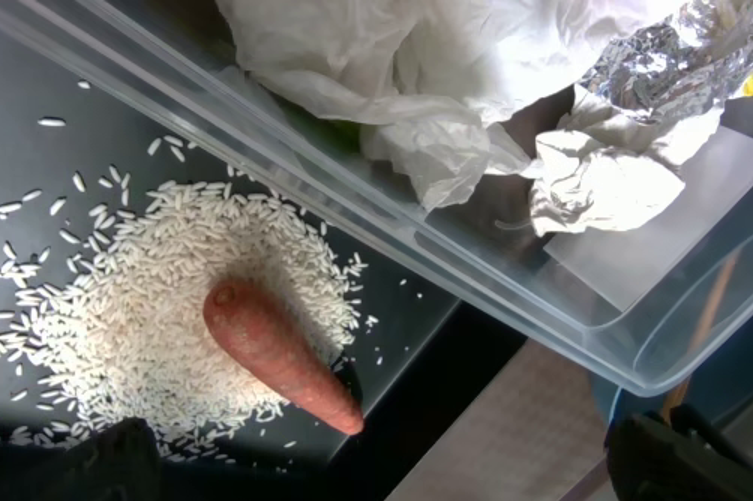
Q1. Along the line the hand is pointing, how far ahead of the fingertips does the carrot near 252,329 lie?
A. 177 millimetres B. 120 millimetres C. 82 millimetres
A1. C. 82 millimetres

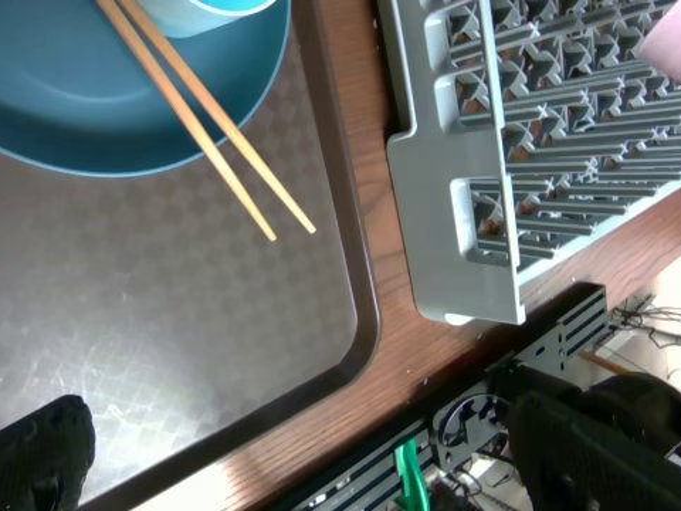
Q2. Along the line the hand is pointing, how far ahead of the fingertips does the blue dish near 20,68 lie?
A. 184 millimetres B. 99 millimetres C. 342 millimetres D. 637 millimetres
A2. A. 184 millimetres

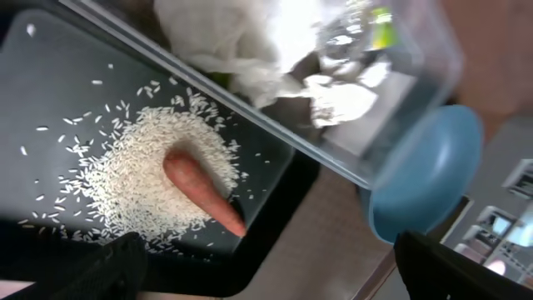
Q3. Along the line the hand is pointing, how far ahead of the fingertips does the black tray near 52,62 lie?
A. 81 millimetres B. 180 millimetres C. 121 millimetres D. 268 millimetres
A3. C. 121 millimetres

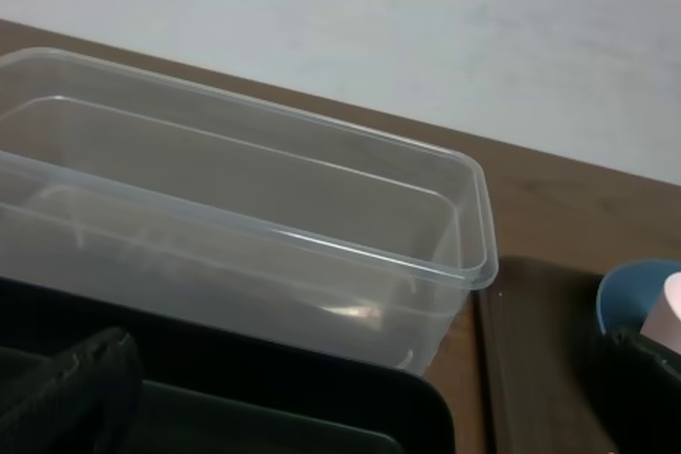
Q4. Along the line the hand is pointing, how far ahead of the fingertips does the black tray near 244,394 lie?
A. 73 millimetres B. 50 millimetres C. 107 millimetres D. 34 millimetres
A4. C. 107 millimetres

